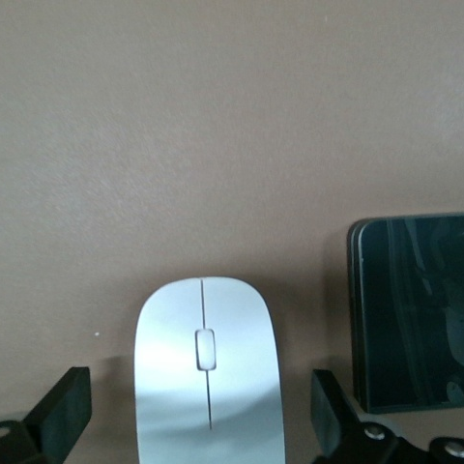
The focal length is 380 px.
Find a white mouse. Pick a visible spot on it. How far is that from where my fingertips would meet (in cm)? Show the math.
Where the fingertips would meet: pixel (201, 377), depth ≈ 16.4 cm
White mouse: pixel (206, 360), depth ≈ 14.5 cm
Forward = object depth - fingertip depth = 14.5 - 16.4 = -1.9 cm
Right of the fingertips ≈ 0.3 cm
Down from the fingertips ≈ -1.4 cm
Total distance = sqrt(forward^2 + right^2 + down^2) = sqrt((-1.9)^2 + 0.3^2 + (-1.4)^2) = 2.4 cm
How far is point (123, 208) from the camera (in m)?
0.164
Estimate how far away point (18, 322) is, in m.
0.163
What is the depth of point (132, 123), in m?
0.163
